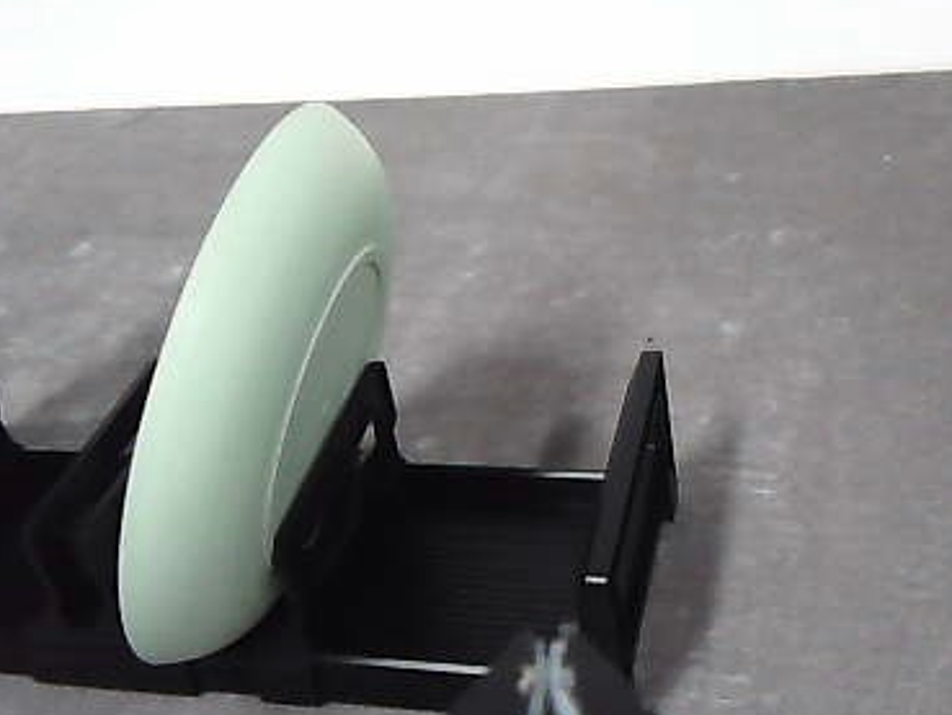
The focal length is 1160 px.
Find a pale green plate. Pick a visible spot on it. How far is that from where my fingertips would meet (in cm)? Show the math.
Where the fingertips would meet: at (548, 662), depth ≈ 13.4 cm
Pale green plate: at (279, 318), depth ≈ 32.6 cm
Forward = object depth - fingertip depth = 32.6 - 13.4 = 19.2 cm
Right of the fingertips ≈ -7.6 cm
Down from the fingertips ≈ -5.9 cm
Total distance = √(forward² + right² + down²) = √(19.2² + (-7.6)² + (-5.9)²) = 21.5 cm
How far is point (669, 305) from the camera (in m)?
0.585
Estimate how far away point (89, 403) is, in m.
0.590
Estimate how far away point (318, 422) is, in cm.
39.9
